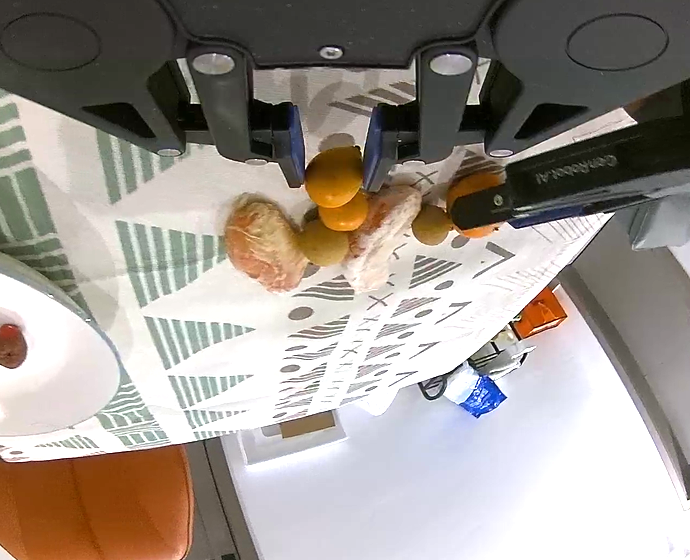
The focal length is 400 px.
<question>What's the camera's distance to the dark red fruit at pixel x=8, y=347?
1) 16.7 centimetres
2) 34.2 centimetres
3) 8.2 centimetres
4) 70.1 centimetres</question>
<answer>1</answer>
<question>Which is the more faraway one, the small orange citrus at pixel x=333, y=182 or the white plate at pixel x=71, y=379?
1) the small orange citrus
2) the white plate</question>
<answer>2</answer>
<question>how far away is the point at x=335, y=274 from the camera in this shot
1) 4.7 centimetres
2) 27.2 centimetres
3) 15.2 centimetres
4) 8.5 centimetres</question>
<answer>2</answer>
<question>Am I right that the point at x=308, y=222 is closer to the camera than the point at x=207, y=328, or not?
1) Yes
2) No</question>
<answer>1</answer>
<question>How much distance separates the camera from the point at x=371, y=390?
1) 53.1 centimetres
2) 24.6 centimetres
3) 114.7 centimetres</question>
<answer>1</answer>
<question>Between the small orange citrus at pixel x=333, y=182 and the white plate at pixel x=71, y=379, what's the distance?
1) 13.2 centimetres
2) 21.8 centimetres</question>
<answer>2</answer>
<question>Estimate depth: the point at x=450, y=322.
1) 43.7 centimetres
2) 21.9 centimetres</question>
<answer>1</answer>
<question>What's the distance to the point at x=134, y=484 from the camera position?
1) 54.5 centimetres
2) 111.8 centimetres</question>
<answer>1</answer>
